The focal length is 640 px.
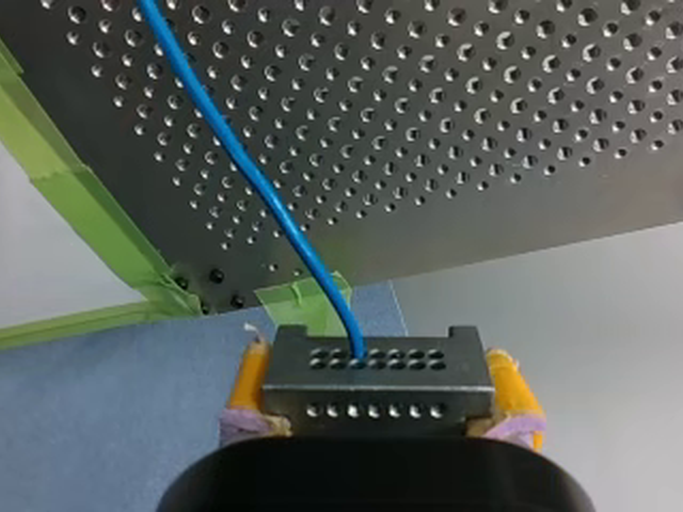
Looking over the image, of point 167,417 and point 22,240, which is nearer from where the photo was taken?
point 22,240

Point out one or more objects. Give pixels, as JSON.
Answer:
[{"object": "connector", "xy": [374, 370]}]

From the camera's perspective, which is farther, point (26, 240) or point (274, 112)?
point (26, 240)

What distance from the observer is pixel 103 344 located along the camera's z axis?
64.7cm

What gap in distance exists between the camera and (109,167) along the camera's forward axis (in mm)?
406

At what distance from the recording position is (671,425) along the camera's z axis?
743 mm

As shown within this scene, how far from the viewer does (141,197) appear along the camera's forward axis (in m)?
0.42

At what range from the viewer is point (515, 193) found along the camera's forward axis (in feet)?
1.31

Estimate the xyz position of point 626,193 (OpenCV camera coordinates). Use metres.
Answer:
(0.176, -0.039, 0.392)

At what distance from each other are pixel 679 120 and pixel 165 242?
332 millimetres

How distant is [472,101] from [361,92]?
61 mm

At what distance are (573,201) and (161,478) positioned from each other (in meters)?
0.53

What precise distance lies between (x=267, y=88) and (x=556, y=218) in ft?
0.65

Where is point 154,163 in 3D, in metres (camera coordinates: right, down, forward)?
(-0.114, -0.057, 0.400)

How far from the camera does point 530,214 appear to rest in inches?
16.15

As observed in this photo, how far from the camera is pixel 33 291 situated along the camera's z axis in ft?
1.67

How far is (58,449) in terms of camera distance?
0.69 meters

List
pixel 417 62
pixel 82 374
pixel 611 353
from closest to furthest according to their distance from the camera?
pixel 417 62 < pixel 82 374 < pixel 611 353
